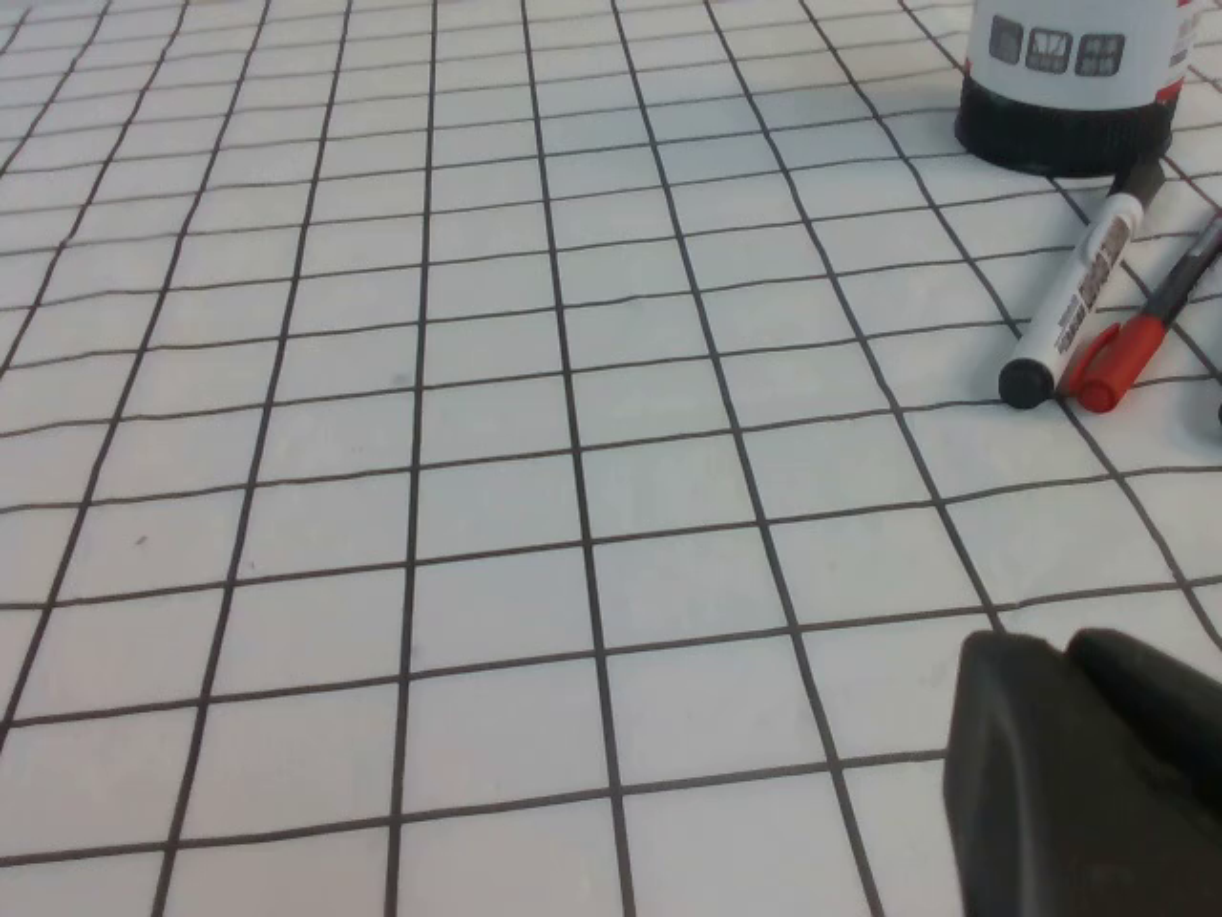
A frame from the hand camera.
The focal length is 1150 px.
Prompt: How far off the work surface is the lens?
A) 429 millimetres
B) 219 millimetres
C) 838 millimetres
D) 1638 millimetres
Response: B

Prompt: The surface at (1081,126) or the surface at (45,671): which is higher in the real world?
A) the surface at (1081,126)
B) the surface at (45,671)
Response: A

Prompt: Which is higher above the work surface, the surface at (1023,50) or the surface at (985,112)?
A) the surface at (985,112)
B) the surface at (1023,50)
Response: B

